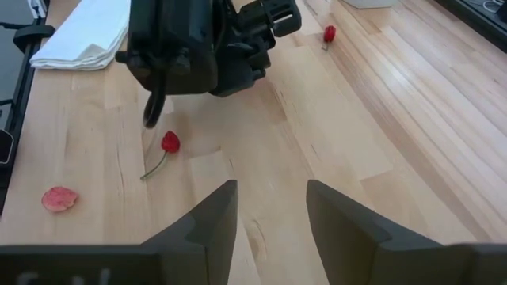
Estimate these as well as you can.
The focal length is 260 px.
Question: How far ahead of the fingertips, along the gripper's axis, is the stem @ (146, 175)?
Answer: 6.7in

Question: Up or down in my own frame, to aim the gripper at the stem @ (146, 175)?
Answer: Down

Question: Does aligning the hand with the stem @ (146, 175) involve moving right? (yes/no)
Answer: No

